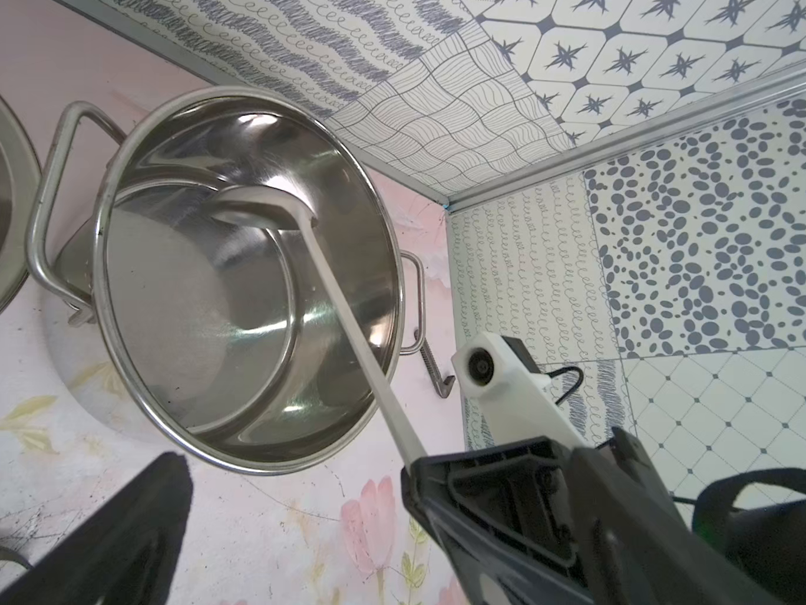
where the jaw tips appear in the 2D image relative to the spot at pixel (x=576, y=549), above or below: above
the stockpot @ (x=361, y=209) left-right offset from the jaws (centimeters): left by 1.7
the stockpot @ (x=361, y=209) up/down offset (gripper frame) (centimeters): down by 6.2
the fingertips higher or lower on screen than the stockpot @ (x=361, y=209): lower
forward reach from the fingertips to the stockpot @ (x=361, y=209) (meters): 0.316
